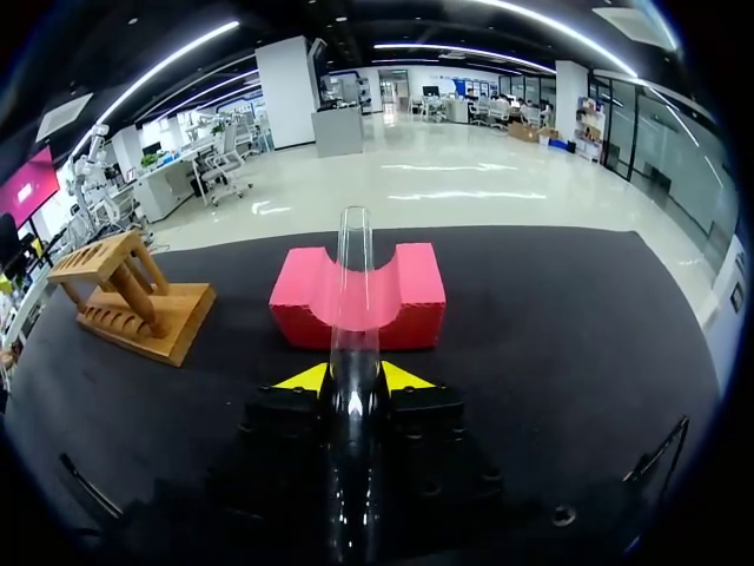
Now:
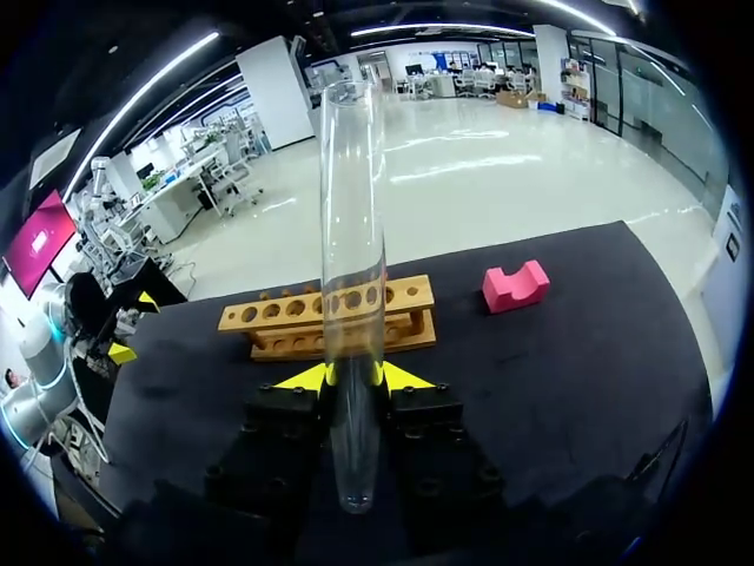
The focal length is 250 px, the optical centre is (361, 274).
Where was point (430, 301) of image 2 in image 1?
[98, 268]
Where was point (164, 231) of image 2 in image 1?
[151, 210]
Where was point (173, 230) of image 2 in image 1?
[160, 210]
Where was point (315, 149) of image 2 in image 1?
[314, 153]
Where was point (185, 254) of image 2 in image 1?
[165, 235]
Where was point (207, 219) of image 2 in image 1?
[195, 206]
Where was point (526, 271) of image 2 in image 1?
[391, 267]
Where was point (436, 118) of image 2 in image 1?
[445, 142]
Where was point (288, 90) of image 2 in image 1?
[300, 91]
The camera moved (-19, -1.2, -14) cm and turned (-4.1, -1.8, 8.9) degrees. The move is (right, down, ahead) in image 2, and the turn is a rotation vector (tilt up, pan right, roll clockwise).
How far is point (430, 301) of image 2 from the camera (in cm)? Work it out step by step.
Same point in image 1: (98, 268)
Lens distortion: too large to triangulate
Estimated depth ≈ 21.5 cm
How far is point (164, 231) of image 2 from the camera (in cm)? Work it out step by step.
Same point in image 1: (151, 210)
Lens distortion: too large to triangulate
Estimated depth ≈ 277.2 cm
